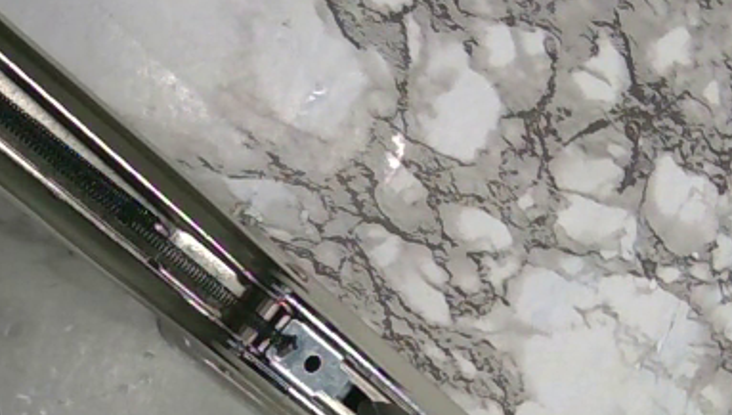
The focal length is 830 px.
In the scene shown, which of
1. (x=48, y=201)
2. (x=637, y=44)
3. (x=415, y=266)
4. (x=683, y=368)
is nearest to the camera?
(x=48, y=201)

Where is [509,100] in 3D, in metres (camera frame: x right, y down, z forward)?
(0.034, -0.026, 0.220)

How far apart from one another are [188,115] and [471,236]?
3.39 inches

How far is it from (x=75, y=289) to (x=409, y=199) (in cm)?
8.5

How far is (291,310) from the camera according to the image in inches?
6.68

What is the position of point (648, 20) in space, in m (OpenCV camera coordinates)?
(0.072, -0.047, 0.238)

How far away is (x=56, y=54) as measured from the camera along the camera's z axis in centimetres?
15.6

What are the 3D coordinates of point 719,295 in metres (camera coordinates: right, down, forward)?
(0.112, 0.030, 0.288)

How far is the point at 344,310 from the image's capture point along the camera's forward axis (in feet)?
0.684

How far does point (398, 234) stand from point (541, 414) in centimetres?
8.6

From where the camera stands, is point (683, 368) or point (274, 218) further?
point (683, 368)

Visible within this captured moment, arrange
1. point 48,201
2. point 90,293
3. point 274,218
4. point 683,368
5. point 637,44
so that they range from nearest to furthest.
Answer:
1. point 48,201
2. point 90,293
3. point 274,218
4. point 637,44
5. point 683,368

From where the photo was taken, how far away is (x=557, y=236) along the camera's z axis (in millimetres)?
242

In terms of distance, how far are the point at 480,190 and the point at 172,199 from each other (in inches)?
3.69

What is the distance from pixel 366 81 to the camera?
196 mm

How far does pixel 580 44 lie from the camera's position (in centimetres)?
22.7

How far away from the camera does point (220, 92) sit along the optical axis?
177mm

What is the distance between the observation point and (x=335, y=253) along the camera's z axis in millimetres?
203

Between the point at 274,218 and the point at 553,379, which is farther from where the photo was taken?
the point at 553,379

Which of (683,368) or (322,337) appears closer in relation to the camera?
(322,337)

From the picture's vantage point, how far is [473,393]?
9.45 inches

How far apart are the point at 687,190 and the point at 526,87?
74 mm

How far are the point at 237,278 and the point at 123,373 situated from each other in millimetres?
41
